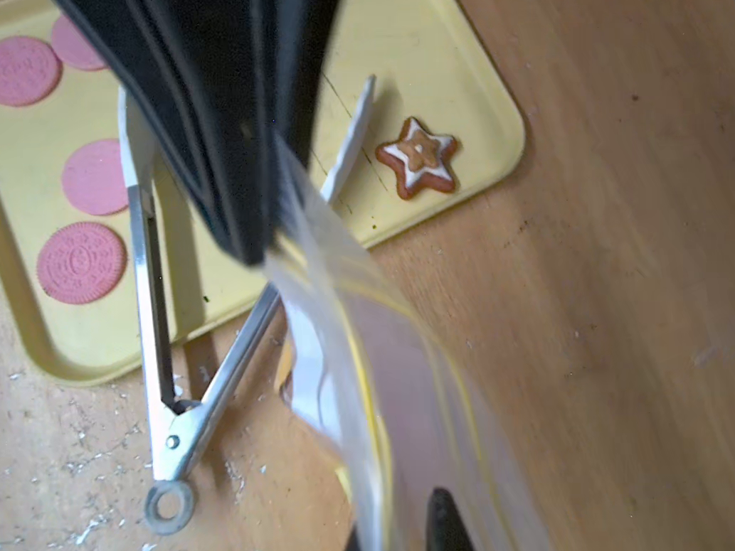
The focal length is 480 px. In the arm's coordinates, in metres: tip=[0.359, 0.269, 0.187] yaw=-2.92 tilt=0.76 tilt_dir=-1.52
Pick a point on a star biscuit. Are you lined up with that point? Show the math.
Star biscuit: at (420, 158)
Where the gripper would land if it went straight down: (346, 440)
Gap right in the picture: about 0.038 m
Gap up in the picture: about 0.151 m
Picture right, in the arm's axes = (cos(yaw), sin(yaw)) = (cos(-2.92), sin(-2.92)) = (-0.976, -0.220)
Picture up, in the arm's axes = (-sin(yaw), cos(yaw)) = (0.220, -0.976)
Move = gap right * picture right + gap up * picture up = 0.038 * (-0.976, -0.220) + 0.151 * (0.220, -0.976) = (-0.004, -0.156) m
New position = tip + move = (0.359, 0.269) + (-0.004, -0.156) = (0.355, 0.113) m
Length of the move = sqrt((-0.004)^2 + (-0.156)^2) = 0.156 m
Lined up (within 0.02 m)? 0.156 >= 0.02, so no
